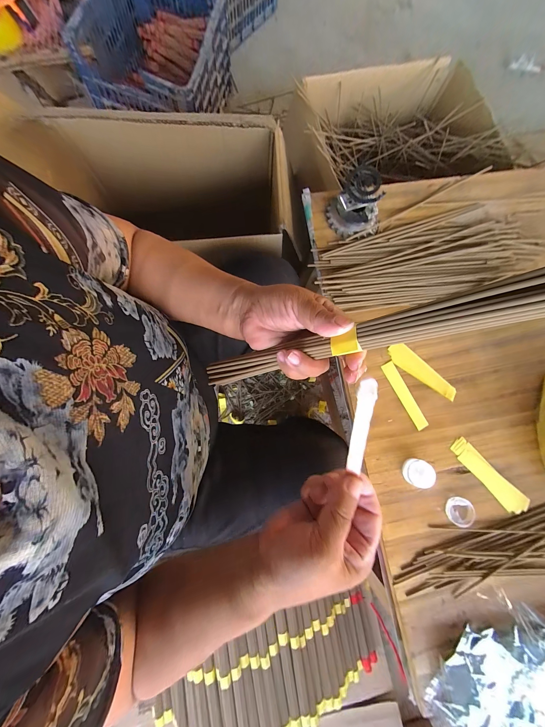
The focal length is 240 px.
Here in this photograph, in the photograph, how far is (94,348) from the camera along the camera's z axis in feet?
0.536

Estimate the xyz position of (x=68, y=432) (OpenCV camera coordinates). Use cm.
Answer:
(-12.5, 4.2, 14.7)

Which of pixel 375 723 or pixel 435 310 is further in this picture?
pixel 375 723

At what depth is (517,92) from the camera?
1.168m

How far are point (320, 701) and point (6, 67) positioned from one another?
1.808 metres

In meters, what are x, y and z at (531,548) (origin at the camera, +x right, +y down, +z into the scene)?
(0.365, 0.261, 0.339)

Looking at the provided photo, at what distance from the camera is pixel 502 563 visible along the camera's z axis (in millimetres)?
336

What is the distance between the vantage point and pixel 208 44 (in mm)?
694

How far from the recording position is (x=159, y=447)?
205 millimetres

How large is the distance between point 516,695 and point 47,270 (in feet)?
2.141

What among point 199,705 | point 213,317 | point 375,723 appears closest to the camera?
point 213,317

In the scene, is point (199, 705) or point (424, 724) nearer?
point (199, 705)

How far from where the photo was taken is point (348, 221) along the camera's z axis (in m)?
0.399

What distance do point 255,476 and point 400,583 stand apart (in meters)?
0.245

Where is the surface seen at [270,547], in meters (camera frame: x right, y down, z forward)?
(-0.002, 0.144, 0.188)

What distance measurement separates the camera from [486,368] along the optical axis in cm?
39.0

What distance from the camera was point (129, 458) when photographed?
0.592 ft

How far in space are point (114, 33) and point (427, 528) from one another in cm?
152.4

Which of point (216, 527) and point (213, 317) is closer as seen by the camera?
point (213, 317)

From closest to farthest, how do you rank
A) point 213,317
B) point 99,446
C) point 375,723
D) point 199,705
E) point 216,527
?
1. point 99,446
2. point 213,317
3. point 216,527
4. point 199,705
5. point 375,723

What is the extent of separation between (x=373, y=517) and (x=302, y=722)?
73.2 centimetres

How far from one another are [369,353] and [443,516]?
0.849ft

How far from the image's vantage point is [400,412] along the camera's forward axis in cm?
37.5
